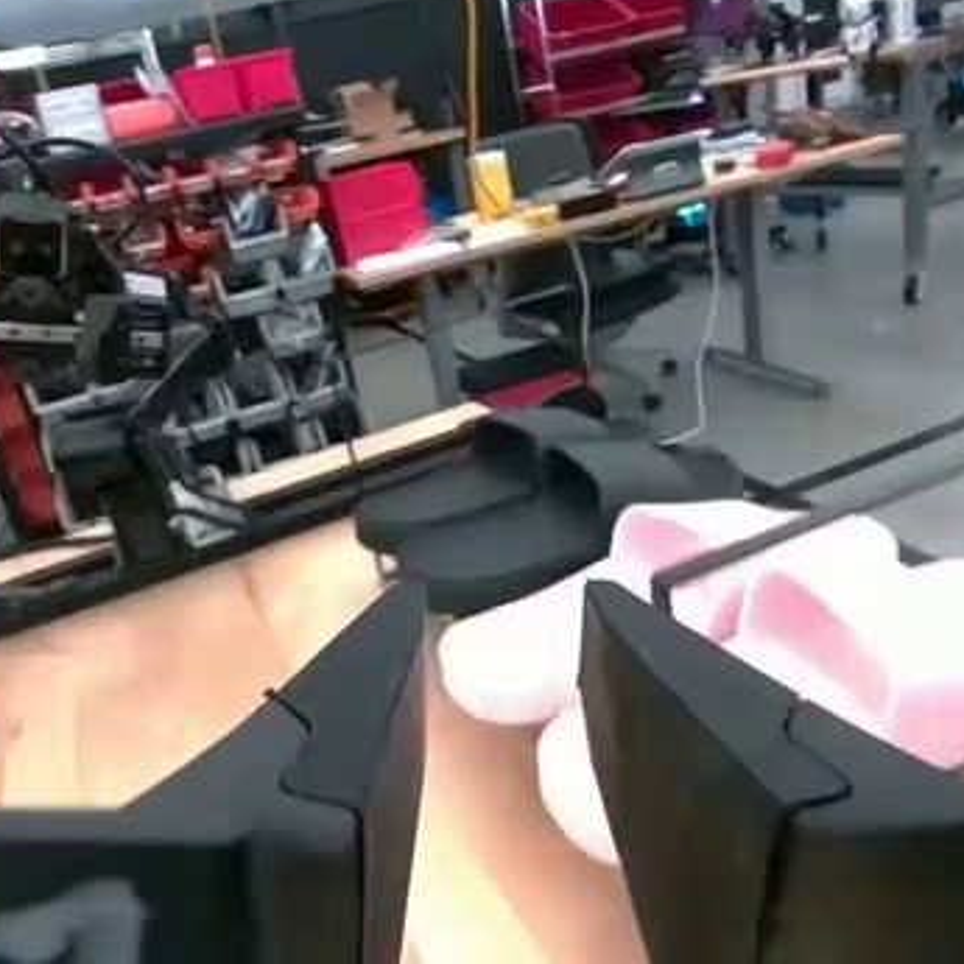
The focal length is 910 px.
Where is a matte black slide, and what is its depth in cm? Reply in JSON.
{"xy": [479, 484], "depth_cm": 66.2}
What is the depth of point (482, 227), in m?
2.709
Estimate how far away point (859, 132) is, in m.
2.864
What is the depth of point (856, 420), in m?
2.776
